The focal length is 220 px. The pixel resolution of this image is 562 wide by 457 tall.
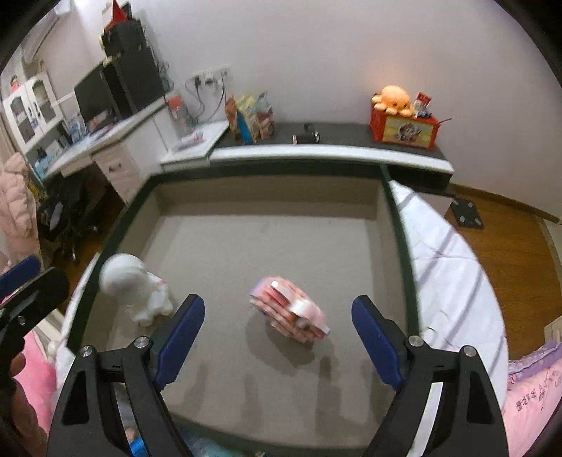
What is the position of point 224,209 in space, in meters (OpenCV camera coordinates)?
(-0.061, -0.038, 0.250)

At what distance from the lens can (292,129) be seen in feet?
3.28

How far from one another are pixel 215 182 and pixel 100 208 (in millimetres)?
2239

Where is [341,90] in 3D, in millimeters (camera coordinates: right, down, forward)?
(328, -763, 871)

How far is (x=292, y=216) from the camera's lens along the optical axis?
230mm

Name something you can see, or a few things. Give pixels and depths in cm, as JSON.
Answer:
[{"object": "grey-lined box", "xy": [396, 227], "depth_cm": 14.9}, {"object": "pink brick model", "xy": [290, 313], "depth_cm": 12.7}]

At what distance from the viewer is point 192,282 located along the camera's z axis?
19.9 cm

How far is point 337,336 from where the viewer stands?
0.501ft

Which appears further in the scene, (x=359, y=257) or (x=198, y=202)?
(x=198, y=202)

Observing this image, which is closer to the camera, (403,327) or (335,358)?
(403,327)

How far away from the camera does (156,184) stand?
0.799 feet

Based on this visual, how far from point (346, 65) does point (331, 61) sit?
77 millimetres

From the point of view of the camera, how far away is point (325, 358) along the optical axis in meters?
0.14

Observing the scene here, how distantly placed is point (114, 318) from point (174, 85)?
1338mm

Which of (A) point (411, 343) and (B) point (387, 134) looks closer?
(A) point (411, 343)

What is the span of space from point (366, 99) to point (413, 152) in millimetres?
370

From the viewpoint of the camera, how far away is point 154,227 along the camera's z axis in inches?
9.89

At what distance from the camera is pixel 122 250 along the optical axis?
7.81 inches
